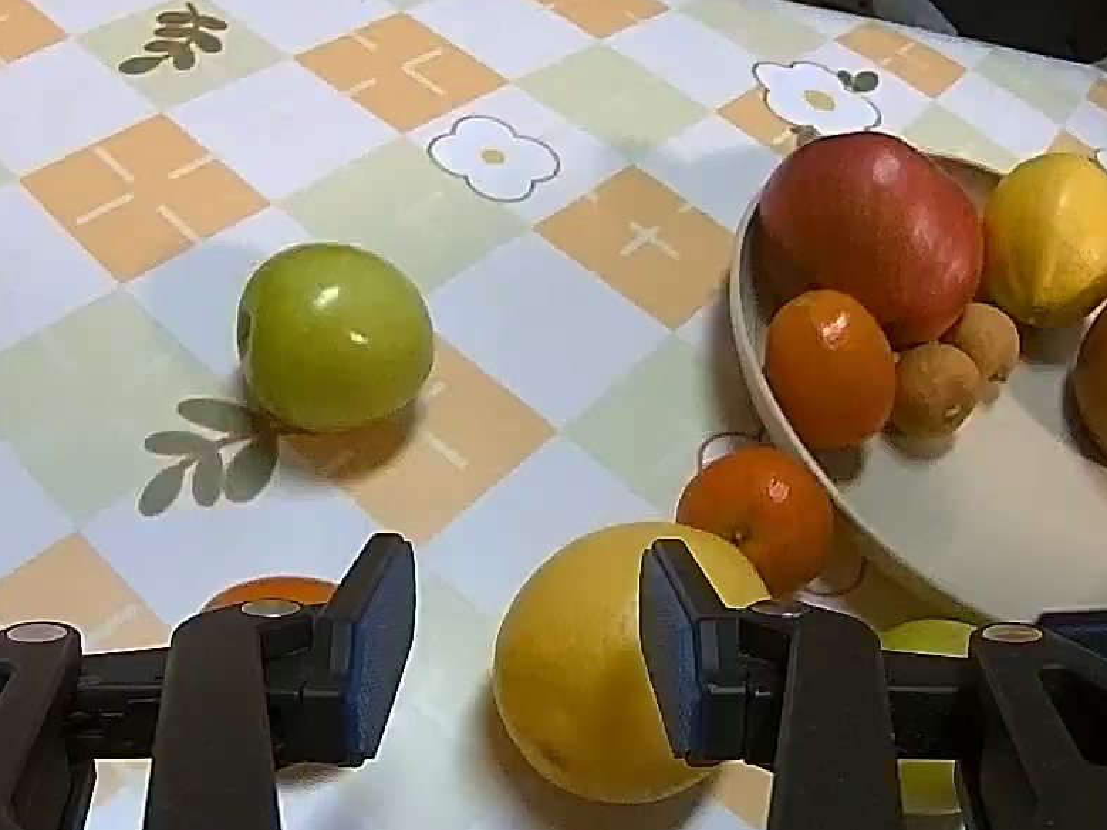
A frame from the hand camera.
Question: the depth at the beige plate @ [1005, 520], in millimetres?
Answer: I'd estimate 287 millimetres.

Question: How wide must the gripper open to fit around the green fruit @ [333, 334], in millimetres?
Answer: Looks like 45 millimetres.

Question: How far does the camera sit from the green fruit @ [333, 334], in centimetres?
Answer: That's 23.6 centimetres.

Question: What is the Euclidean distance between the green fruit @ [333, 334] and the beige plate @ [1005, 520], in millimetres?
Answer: Roughly 200 millimetres in a straight line.

